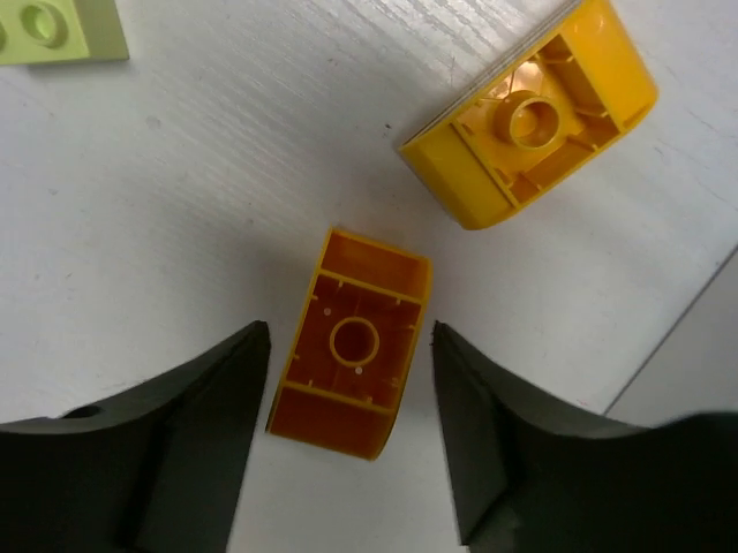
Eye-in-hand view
### If the camera pans right, will the yellow-green lego at (50, 31) drift toward the middle of the frame?
no

### If a scanner read the photo column by column starting from the right, which would it reach first: the translucent orange lego at (341, 385) or the yellow-green lego at (50, 31)?
the translucent orange lego

